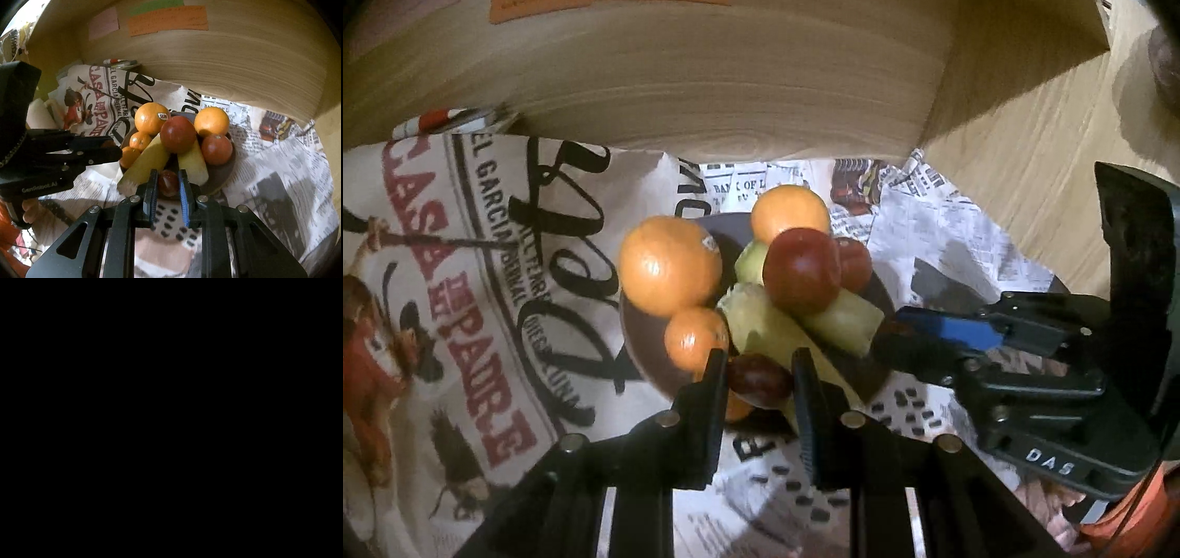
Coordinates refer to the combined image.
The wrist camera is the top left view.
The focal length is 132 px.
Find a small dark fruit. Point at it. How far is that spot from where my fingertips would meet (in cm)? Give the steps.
Where the fingertips would meet: at (168, 178), depth ≈ 12.9 cm
Small dark fruit: at (168, 185), depth ≈ 11.0 cm
Ahead = object depth - fingertip depth = 11.0 - 12.9 = -1.9 cm
Right of the fingertips ≈ 0.0 cm
Down from the fingertips ≈ 0.2 cm
Distance = sqrt(ahead^2 + right^2 + down^2) = sqrt((-1.9)^2 + 0.0^2 + 0.2^2) = 1.9 cm
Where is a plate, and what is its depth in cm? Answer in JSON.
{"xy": [217, 173], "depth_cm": 17.6}
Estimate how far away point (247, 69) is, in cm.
21.5
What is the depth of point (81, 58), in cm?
35.7
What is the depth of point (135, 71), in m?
0.316
